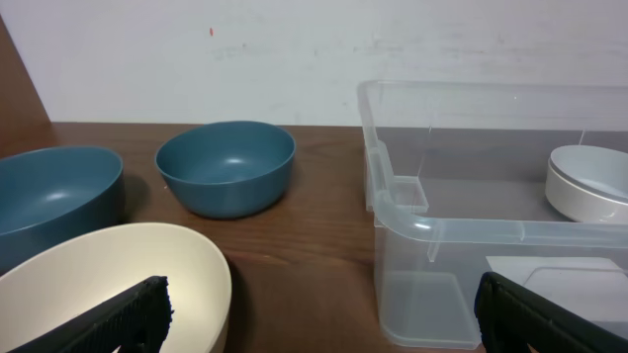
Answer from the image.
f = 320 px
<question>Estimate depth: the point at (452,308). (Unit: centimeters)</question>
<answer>21.1 centimeters.</answer>
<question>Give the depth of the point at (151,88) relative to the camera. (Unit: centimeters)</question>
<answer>59.2 centimeters.</answer>
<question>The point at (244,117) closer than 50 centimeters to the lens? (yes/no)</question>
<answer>No.</answer>
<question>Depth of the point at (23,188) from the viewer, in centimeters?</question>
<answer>38.1 centimeters.</answer>
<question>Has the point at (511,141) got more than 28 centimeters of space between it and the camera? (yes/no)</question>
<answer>Yes.</answer>
